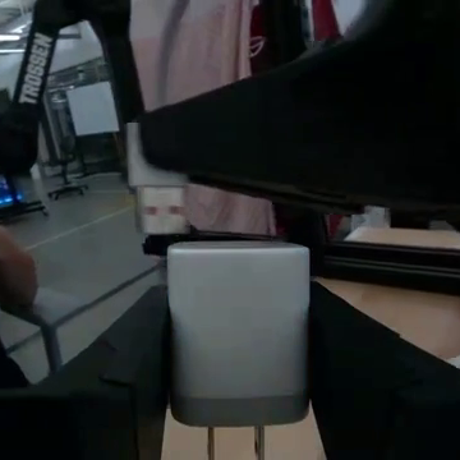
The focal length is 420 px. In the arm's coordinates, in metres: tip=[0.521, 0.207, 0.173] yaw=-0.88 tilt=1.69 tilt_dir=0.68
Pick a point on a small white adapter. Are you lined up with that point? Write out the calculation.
Small white adapter: pixel (238, 334)
Going straight down, the gripper lands at: (234, 301)
Error right in the image ≈ -0.001 m
Error up in the image ≈ -0.024 m
Image right, in the arm's axes = (cos(yaw), sin(yaw)) = (cos(-0.88), sin(-0.88)) = (0.637, -0.771)
Image up, in the arm's axes = (-sin(yaw), cos(yaw)) = (0.771, 0.637)
Move = error right × image right + error up × image up = -0.001 × (0.637, -0.771) + (-0.024) × (0.771, 0.637) = (-0.019, -0.015) m
Goal = tip + move = (0.521, 0.207) + (-0.019, -0.015) = (0.502, 0.192) m
Distance to move = √((-0.019)² + (-0.015)²) = 0.024 m
Lined up (within 0.02 m)? 0.024 ≥ 0.02, so no
